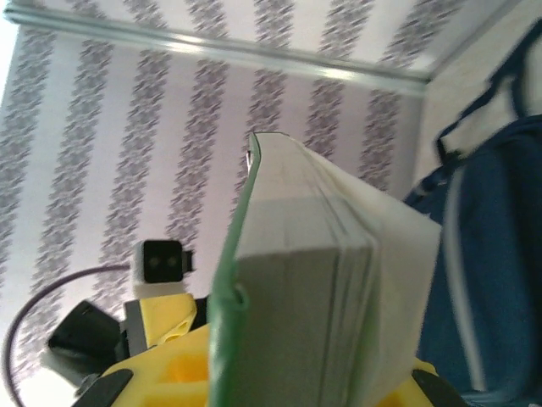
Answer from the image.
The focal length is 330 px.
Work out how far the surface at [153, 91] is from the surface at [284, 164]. 0.773 meters
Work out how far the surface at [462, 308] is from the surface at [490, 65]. 0.385 meters
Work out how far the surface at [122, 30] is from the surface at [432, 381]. 0.885 meters
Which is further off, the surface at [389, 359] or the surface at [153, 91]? The surface at [153, 91]
